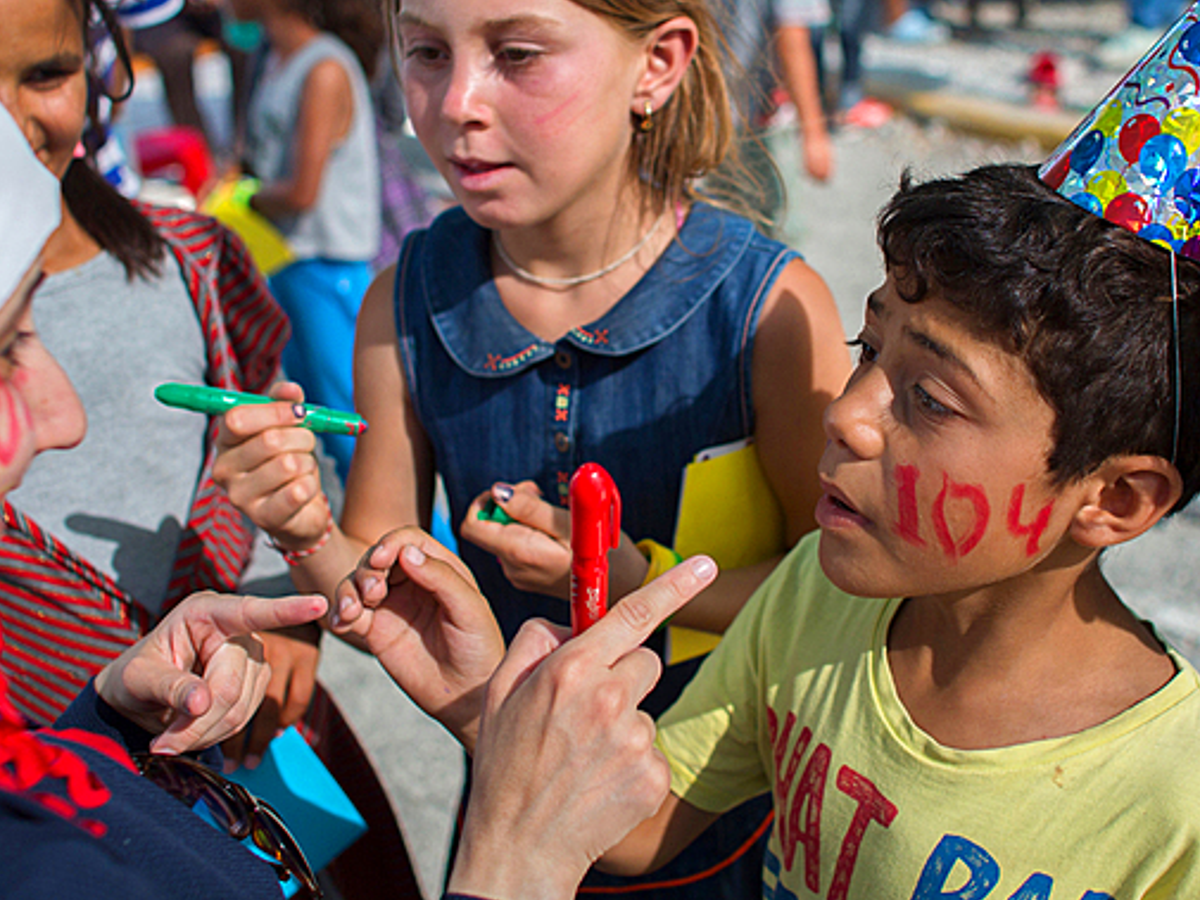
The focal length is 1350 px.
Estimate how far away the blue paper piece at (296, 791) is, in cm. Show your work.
Endpoints: (269, 744), (355, 841)
Actual span ≈ 17.0 cm
Span in the image = √((355 - 269)² + (841 - 744)²) = 130 px
Depth = focal length × actual span / span in the image = 1350 × 17.0 / 130 = 176.5 cm
